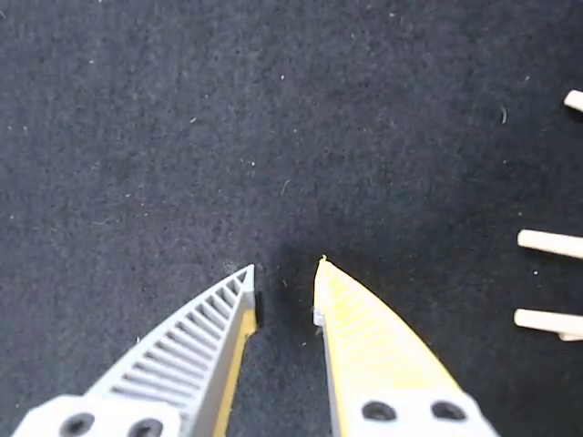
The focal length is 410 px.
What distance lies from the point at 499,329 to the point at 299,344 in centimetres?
6.1

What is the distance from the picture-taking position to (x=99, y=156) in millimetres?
144

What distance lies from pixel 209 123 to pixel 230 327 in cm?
7.0

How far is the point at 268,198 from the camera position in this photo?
0.443ft

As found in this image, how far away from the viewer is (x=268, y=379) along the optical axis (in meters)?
0.135

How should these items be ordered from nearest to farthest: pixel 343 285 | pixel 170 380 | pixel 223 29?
pixel 170 380, pixel 343 285, pixel 223 29

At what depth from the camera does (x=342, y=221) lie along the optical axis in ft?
0.432

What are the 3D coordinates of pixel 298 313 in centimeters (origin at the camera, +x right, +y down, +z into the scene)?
(0.5, 3.2, 13.4)

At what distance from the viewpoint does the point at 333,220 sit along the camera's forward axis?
13.2 centimetres

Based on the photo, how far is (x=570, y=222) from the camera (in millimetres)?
122

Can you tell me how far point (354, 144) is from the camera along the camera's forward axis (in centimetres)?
13.1

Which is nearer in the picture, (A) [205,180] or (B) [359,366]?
(B) [359,366]

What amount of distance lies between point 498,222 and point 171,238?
0.104 metres

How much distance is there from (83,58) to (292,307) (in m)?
0.112

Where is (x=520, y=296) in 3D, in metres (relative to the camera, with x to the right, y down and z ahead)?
(0.071, 0.025, 0.124)

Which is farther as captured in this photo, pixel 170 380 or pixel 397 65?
pixel 397 65

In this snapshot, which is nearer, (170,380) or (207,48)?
(170,380)

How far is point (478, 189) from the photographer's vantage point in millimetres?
126

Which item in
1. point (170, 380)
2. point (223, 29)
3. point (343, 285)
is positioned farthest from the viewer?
point (223, 29)

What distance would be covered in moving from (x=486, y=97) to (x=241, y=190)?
0.081 metres

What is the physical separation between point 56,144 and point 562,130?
16.3 cm

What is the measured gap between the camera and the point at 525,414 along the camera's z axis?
0.124 m

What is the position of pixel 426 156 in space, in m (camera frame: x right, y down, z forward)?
(0.045, -0.018, 0.128)
